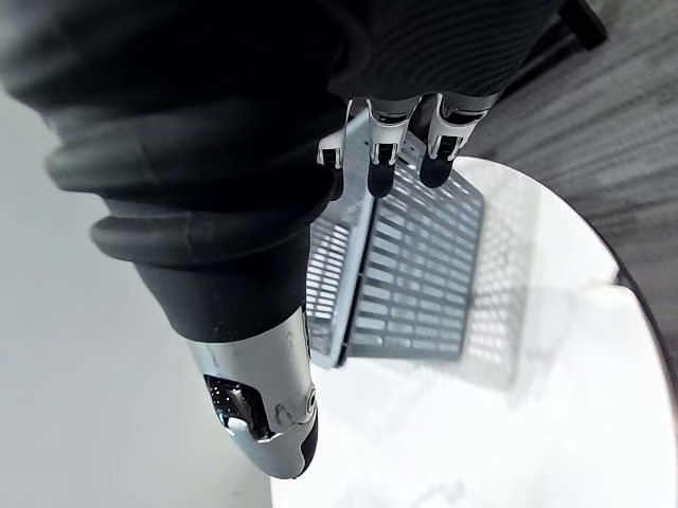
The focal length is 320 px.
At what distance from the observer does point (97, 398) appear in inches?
27.60

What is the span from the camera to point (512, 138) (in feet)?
3.167

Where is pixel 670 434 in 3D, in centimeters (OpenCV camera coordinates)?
(25.6, 12.8, 23.3)

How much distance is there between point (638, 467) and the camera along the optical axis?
0.798ft

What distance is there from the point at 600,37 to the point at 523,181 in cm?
79.4

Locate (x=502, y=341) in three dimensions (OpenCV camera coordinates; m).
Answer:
(0.200, 0.088, 0.372)

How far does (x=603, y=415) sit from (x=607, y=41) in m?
0.998

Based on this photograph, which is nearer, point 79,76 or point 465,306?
point 79,76

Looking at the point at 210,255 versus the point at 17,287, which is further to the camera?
the point at 17,287

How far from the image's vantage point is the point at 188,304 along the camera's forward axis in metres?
0.071

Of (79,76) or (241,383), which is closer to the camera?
(79,76)

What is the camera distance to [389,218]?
325 millimetres

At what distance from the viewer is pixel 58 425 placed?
0.662m

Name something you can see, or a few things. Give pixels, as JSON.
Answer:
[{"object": "basket", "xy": [418, 265]}]

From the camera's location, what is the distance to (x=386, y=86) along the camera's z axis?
77mm

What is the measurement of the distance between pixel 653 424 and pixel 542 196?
0.797ft

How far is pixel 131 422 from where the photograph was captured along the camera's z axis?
721 mm

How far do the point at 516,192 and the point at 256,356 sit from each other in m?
0.423
